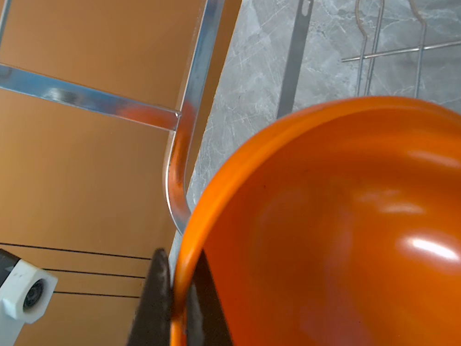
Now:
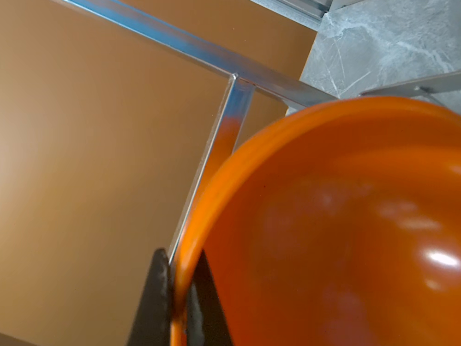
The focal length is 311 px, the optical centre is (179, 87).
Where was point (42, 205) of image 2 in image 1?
[24, 111]
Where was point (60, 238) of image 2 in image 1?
[46, 140]
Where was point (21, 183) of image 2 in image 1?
out of view
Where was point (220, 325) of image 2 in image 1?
on the gripper
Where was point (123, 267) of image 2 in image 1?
[110, 158]
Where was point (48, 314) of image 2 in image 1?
[44, 211]
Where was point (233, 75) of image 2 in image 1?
out of view
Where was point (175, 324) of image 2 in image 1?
on the gripper
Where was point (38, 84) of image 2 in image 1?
out of view
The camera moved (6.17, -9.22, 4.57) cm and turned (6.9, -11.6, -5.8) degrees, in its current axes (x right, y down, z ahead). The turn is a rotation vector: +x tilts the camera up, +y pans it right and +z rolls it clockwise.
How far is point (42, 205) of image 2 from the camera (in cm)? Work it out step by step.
Same point in image 1: (24, 111)
Lens distortion: small, but non-square pixels can throw off triangulation
Depth ≈ 47.3 cm
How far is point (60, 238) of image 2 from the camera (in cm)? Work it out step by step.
Same point in image 1: (46, 140)
Lens distortion: small, but non-square pixels can throw off triangulation
Depth ≈ 47.6 cm
